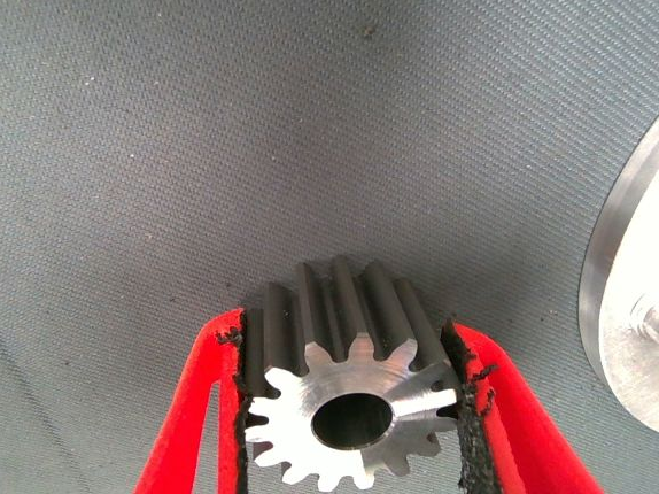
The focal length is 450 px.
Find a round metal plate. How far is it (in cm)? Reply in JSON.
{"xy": [619, 284], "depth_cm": 9.9}
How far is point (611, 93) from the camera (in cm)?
8.6
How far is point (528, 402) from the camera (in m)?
0.071
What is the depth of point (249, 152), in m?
0.085
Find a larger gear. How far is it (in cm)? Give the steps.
Pixel: (351, 381)
Endpoints: (245, 376), (452, 372)
Size in pixels = √((452 - 245)² + (376 - 372)²) = 207 px
Actual size ≈ 3.7 cm
Depth = focal length × actual size / size in pixels = 450 × 3.7 / 207 = 8.0 cm
